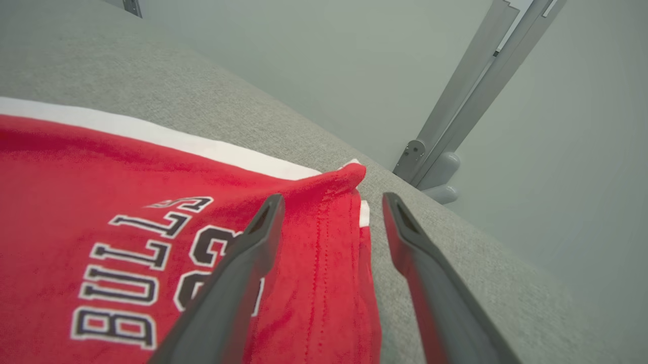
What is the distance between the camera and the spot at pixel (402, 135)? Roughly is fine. The spot at pixel (402, 135) appears at a camera distance of 0.48 metres.
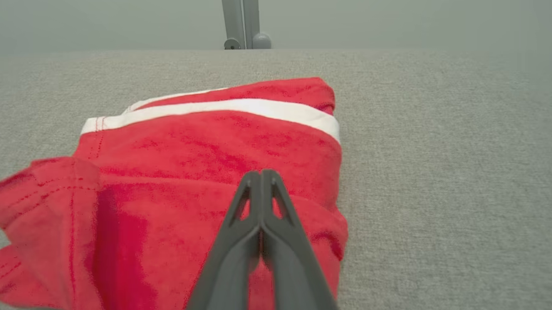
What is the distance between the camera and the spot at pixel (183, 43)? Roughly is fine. The spot at pixel (183, 43) appears at a camera distance of 0.68 metres.
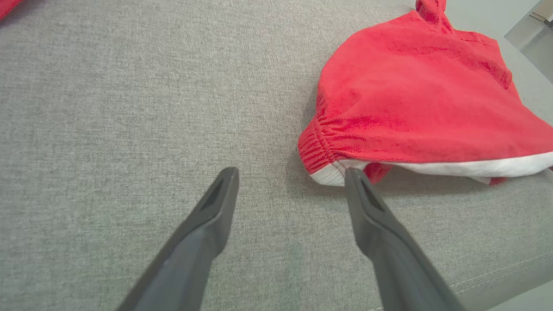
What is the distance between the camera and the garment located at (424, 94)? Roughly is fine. The garment located at (424, 94) appears at a camera distance of 0.18 metres.
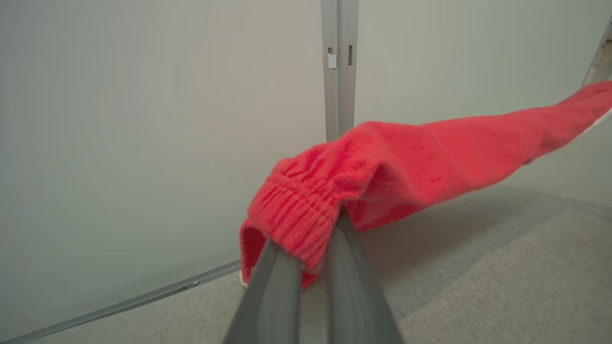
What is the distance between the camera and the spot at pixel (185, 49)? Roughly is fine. The spot at pixel (185, 49) appears at a camera distance of 0.33 metres.
